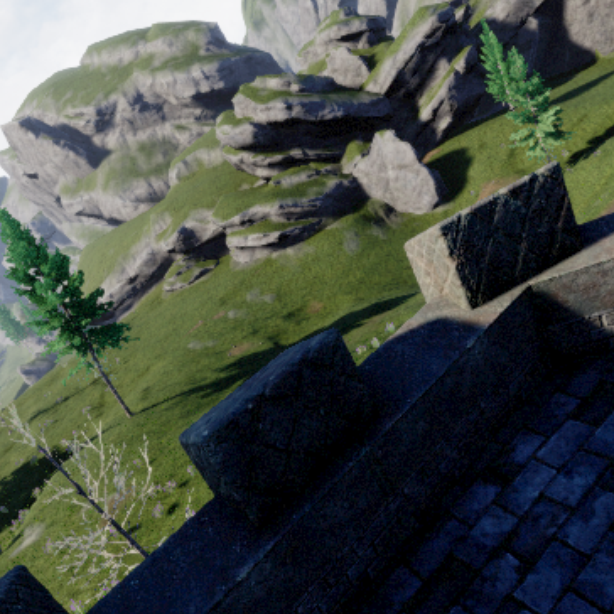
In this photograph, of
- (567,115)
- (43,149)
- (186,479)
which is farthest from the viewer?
(43,149)

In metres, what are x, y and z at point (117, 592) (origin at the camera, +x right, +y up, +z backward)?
(-1.46, -2.17, -4.25)

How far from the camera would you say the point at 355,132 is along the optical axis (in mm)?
58961

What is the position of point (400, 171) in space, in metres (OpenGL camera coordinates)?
(9.18, 13.63, -52.82)

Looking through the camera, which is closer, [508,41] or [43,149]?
[508,41]

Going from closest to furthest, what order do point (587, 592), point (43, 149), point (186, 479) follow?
point (587, 592) < point (186, 479) < point (43, 149)

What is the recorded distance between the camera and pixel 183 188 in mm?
66650

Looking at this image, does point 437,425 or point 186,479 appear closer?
point 437,425

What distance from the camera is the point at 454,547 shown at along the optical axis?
180 inches

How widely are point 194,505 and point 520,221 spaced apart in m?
21.1

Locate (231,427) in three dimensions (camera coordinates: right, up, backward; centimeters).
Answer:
(-54, -84, -389)

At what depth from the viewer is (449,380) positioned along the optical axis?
483 cm

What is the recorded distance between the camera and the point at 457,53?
56280 mm

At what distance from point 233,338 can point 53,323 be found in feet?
47.8

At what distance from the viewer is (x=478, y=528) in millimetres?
4597

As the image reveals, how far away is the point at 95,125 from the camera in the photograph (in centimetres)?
7752

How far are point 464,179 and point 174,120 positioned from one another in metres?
45.5

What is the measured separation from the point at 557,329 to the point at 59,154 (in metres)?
85.0

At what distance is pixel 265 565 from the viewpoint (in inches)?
156

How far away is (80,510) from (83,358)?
9.63 m

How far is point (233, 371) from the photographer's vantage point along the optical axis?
122ft

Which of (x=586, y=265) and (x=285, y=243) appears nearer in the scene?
(x=586, y=265)

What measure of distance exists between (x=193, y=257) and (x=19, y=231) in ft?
101
